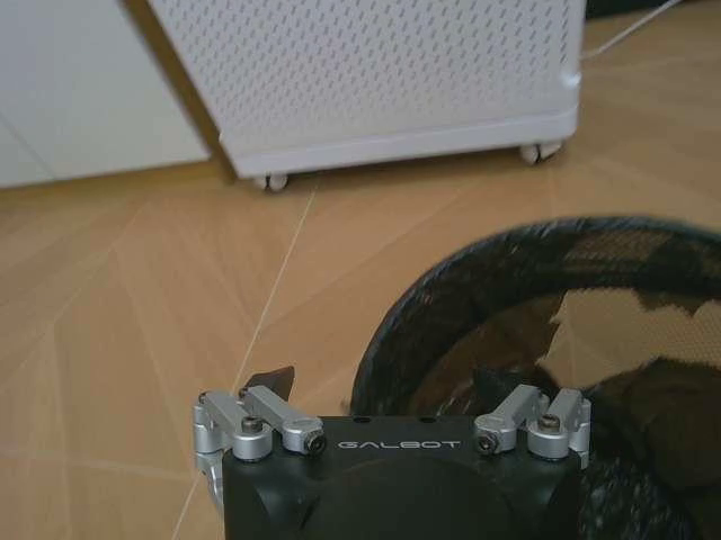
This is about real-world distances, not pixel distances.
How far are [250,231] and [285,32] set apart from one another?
12.77 inches

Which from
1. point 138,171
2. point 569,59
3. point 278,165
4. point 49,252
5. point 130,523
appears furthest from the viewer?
point 138,171

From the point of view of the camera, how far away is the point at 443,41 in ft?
1.87

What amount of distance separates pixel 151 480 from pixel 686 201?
75.2 cm

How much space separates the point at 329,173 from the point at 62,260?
0.56 metres

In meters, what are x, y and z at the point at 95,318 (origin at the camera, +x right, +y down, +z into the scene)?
(-0.441, 0.071, 0.732)

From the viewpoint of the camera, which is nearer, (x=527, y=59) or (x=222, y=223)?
(x=527, y=59)

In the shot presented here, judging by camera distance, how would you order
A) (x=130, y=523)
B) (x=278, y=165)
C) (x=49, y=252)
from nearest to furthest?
(x=130, y=523) → (x=278, y=165) → (x=49, y=252)

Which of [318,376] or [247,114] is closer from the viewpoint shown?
[318,376]

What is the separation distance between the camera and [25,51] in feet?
2.37

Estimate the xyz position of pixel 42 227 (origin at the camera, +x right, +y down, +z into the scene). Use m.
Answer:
(-0.711, -0.108, 0.983)

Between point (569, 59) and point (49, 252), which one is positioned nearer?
point (569, 59)

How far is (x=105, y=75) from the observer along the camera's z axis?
730 mm

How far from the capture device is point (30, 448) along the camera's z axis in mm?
591

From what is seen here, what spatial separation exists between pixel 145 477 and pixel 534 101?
2.281ft

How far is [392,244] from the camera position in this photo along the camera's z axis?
667mm

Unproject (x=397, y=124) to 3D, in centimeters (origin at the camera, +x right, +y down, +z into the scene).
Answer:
(5.5, -22.9, 66.8)

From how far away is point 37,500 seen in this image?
1.762 feet

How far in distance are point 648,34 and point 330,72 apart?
663mm

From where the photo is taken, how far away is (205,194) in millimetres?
896

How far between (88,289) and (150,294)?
0.15 metres

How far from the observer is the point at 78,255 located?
87.1 cm

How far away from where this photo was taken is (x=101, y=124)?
0.81 meters
